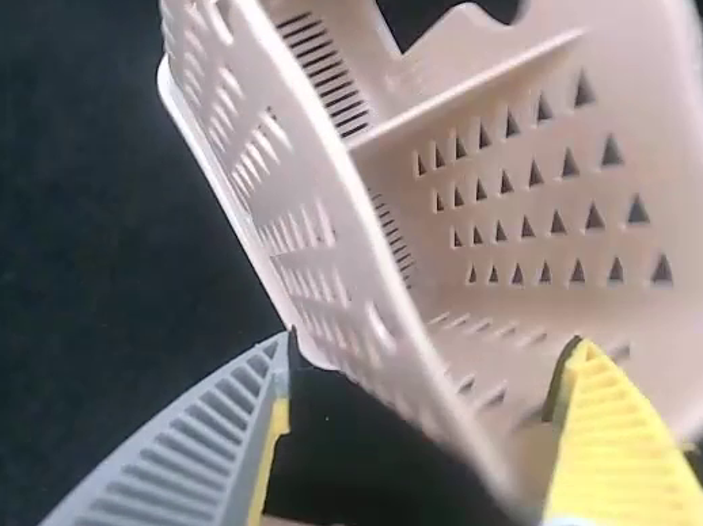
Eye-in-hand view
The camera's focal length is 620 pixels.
Seen from the camera, point (60, 229) lies at a depth of 23.2 centimeters.
The picture puts point (97, 262) at a depth of 23.4 centimeters.
Looking through the camera, point (126, 83) is about 24.0 centimeters away.
Measured from the camera, point (143, 124) is 24.1 centimeters away.
